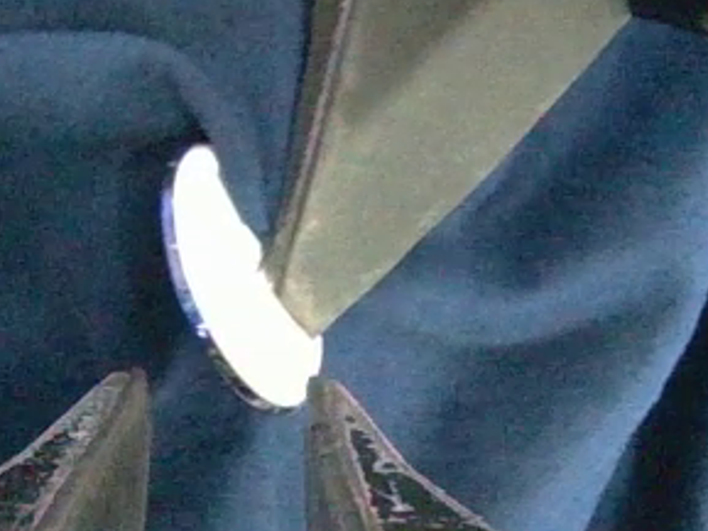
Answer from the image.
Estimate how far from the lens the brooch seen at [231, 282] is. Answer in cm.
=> Around 15.6 cm.
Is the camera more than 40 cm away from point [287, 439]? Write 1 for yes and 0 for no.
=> 0
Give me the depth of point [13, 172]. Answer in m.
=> Estimated at 0.141 m.
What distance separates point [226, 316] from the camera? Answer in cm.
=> Maybe 15.4 cm.
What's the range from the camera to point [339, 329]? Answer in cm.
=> Estimated at 18.2 cm.
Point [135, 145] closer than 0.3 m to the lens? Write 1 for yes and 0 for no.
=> 1
